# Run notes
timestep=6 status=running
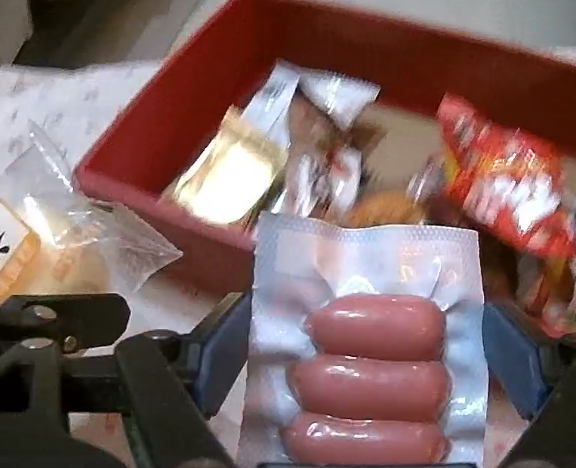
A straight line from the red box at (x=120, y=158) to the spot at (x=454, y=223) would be 17.4 centimeters long.
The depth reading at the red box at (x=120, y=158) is 29.0 centimeters.
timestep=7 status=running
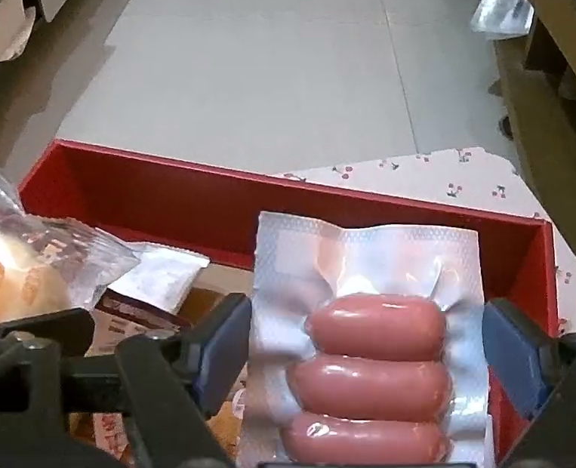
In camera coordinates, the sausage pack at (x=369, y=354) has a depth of 13.4 centimeters.
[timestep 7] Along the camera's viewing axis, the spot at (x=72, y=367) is 9.2 centimeters out.
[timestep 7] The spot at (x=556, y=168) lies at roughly 61.5 centimeters from the camera.
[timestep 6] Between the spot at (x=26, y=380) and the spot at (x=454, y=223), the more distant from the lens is the spot at (x=454, y=223).
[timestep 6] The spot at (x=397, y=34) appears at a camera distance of 33.1 centimeters.
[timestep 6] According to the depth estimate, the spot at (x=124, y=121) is 28.5 centimeters from the camera.
